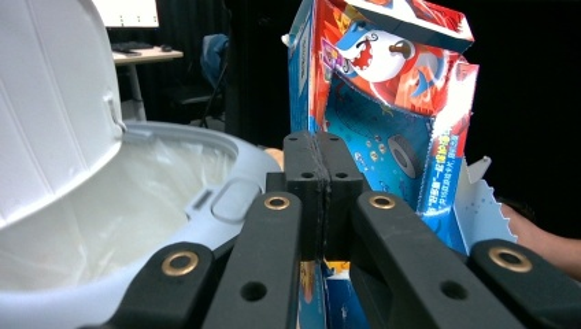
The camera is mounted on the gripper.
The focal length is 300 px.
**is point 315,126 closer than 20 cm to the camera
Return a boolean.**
true

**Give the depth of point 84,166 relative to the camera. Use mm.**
231 mm

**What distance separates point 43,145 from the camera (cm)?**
20.2 cm

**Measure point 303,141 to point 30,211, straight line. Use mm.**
200 mm

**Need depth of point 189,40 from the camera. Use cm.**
221.2 cm

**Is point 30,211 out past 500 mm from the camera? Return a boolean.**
false

